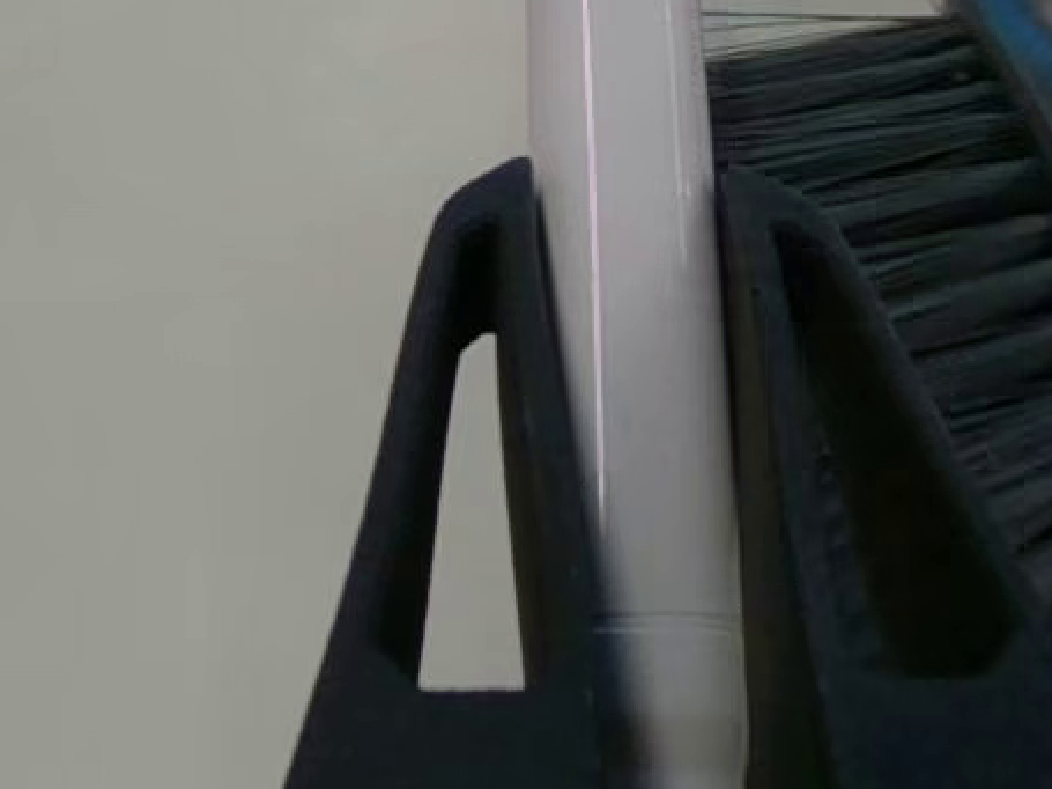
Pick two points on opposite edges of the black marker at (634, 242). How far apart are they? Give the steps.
Actual size ~ 1.3 cm
Endpoints: (550, 249), (716, 237)
Apparent size = sqrt((716 - 550)**2 + (249 - 237)**2) = 166 px
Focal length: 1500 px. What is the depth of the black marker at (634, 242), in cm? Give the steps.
Depth = focal length * actual size / apparent size = 1500 * 1.3 / 166 = 11.7 cm
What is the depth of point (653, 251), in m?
0.119
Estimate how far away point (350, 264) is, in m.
0.238
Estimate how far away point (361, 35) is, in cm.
25.8
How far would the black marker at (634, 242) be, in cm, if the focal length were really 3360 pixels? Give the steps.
Depth = focal length * actual size / apparent size = 3360 * 1.3 / 166 = 26.3 cm
